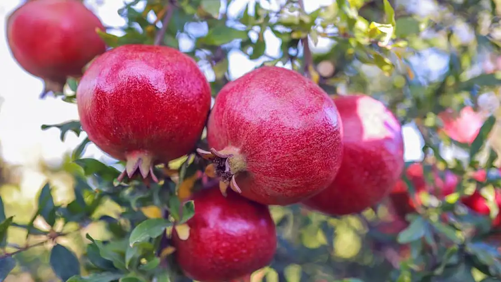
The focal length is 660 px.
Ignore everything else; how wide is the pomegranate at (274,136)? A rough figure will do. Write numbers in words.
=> ten centimetres
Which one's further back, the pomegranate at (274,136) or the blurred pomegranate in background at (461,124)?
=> the blurred pomegranate in background
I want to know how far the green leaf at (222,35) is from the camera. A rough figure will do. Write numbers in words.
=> fifty-three centimetres
